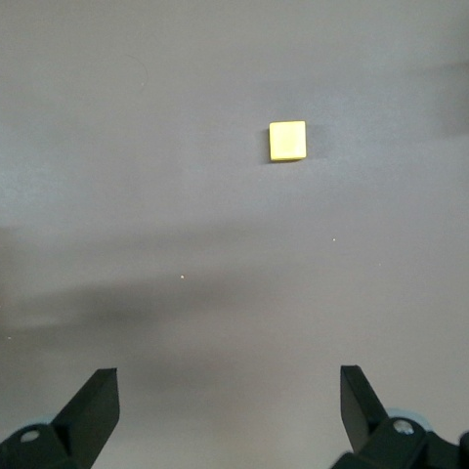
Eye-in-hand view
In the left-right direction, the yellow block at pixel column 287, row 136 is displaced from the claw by 0.059 m right.
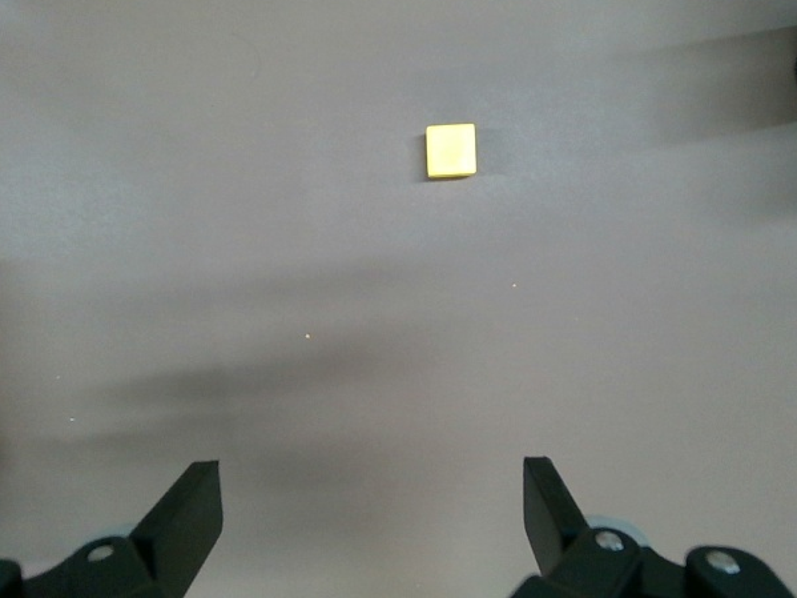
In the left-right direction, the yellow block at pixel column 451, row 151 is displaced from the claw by 0.059 m right.
